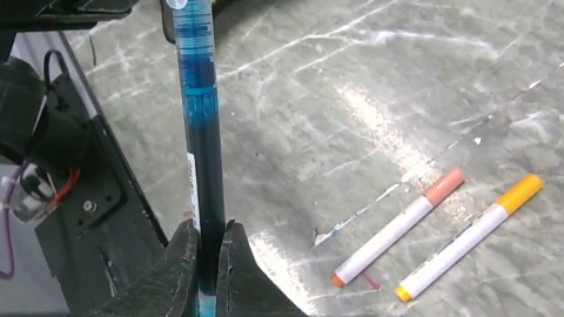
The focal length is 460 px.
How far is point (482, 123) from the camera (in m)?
0.342
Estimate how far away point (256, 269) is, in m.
0.101
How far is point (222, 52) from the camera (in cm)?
46.9
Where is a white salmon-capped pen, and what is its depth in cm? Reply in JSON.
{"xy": [397, 228], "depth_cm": 34.0}
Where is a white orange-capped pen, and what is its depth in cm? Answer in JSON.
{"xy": [469, 237], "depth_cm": 31.6}
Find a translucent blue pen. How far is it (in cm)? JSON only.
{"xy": [197, 117], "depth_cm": 12.0}
